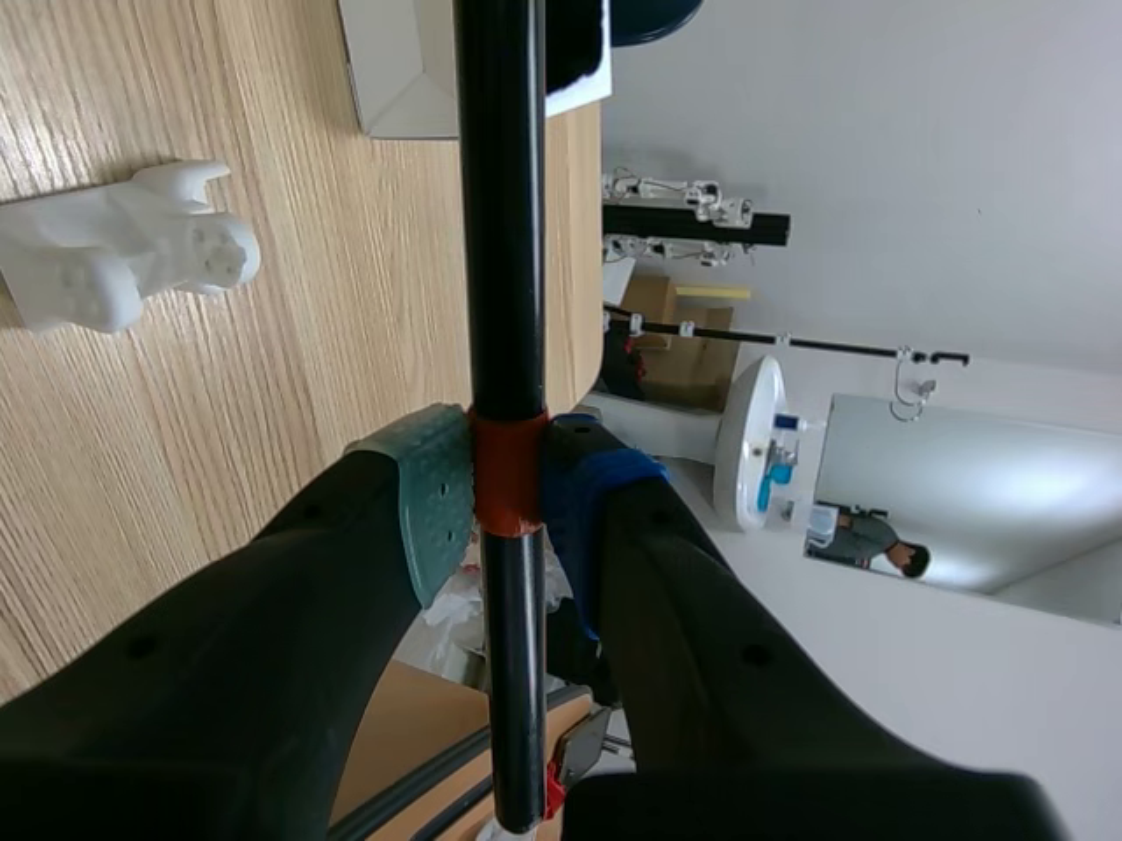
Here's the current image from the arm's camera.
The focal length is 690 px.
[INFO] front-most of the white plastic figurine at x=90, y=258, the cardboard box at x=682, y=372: the white plastic figurine
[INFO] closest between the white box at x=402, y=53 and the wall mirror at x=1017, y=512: the white box
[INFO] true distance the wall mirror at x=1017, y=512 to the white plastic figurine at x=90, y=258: 248.5 cm
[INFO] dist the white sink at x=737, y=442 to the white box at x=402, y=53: 192.4 cm
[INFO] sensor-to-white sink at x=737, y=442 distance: 212.9 cm
